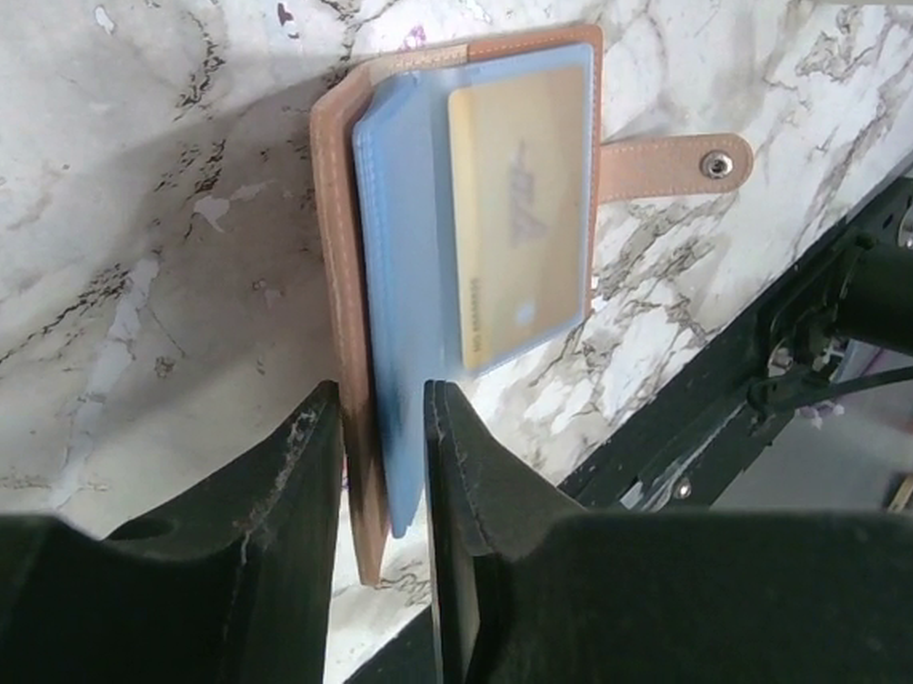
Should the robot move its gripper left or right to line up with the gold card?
right

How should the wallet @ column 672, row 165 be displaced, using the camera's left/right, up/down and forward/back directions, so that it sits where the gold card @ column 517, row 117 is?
left: 62 millimetres, up: 3 millimetres and back: 51 millimetres

